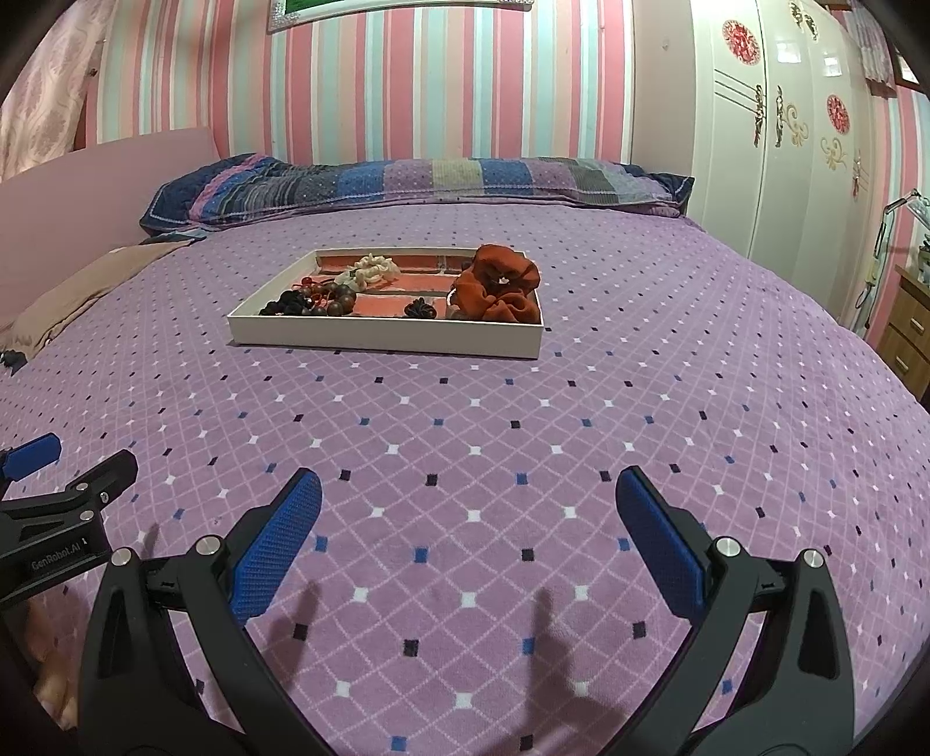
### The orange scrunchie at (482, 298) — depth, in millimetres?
310mm

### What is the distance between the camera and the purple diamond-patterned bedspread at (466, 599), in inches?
5.5in

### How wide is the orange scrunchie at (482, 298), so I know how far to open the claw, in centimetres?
7.9cm

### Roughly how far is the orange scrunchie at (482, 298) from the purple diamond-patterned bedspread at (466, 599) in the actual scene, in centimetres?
23.9cm

